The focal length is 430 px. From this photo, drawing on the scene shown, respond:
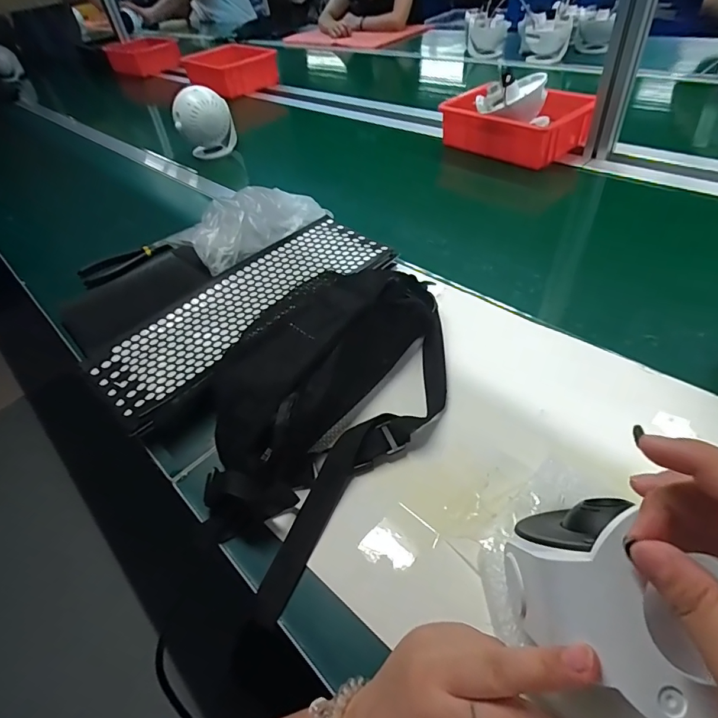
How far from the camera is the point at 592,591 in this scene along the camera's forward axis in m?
0.189

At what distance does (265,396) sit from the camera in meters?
0.382

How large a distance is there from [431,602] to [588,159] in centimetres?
76.8

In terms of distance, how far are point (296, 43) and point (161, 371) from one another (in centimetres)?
160.7

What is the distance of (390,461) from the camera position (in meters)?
0.385

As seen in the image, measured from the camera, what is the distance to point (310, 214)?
0.623m

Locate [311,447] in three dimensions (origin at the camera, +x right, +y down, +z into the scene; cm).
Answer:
(-4.3, 8.0, 39.3)

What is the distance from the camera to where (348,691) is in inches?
9.95

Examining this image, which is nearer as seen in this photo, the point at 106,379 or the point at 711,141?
the point at 106,379

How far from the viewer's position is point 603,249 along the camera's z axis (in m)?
0.885

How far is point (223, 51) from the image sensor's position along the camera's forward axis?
1.296m

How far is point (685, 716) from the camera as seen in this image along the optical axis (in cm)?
17.1

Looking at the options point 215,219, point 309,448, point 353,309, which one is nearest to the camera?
point 309,448

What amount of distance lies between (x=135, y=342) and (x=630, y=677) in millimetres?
495

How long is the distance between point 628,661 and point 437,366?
29.3 centimetres

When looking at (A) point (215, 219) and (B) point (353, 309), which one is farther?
(A) point (215, 219)

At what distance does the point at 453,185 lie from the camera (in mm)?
1101

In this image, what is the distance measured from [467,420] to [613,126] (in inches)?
24.36

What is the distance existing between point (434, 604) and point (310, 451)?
15.8 cm

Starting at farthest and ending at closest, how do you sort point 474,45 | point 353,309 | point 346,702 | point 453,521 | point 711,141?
point 474,45 → point 711,141 → point 353,309 → point 453,521 → point 346,702

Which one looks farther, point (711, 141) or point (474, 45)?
point (474, 45)

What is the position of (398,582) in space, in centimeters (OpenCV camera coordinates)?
(3.0, 16.7, 32.2)

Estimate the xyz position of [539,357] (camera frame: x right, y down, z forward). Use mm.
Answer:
(191, -2, 458)
